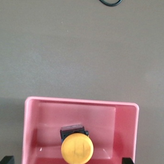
I need to know which of the pink bin near (29, 142) and the yellow button near (76, 149) is closer to the gripper fingertips. The yellow button
